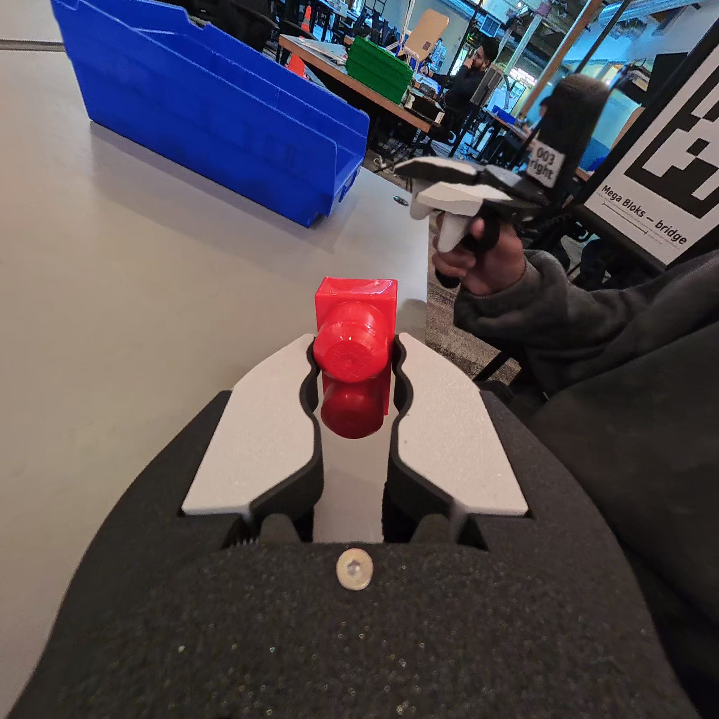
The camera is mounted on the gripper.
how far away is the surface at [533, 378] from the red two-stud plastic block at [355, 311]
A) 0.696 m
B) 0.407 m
B)
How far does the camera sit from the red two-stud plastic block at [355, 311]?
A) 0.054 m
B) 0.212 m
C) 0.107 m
C)
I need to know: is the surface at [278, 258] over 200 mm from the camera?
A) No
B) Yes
B)
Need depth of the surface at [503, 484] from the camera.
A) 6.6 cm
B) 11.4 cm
A)
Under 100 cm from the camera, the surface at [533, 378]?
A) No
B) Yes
B)
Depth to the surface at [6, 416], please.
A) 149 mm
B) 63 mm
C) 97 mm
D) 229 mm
A)
